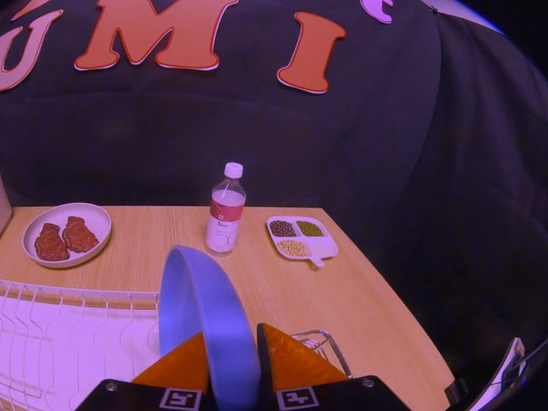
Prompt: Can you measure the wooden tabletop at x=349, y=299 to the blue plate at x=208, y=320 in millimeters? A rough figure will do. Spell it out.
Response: Three hundred eighty millimetres

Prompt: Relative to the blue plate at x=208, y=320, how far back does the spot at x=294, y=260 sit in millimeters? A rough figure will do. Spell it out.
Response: Three hundred eighty millimetres

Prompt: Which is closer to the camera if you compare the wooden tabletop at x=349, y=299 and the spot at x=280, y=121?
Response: The wooden tabletop at x=349, y=299

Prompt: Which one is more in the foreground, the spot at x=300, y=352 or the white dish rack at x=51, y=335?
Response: The spot at x=300, y=352

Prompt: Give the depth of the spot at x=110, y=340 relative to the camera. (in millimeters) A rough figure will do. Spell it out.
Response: Two hundred eight millimetres

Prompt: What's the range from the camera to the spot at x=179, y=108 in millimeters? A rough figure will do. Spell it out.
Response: Four hundred seventy-six millimetres

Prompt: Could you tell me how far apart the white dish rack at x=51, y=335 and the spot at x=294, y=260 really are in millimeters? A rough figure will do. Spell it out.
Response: Four hundred fifty-three millimetres

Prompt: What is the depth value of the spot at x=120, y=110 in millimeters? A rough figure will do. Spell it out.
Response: Four hundred twenty-three millimetres

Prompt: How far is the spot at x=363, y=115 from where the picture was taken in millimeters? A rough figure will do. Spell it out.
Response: Six hundred fifty-one millimetres

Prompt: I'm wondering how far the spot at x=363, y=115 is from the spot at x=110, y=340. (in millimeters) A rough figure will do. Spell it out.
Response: Eight hundred twenty-two millimetres

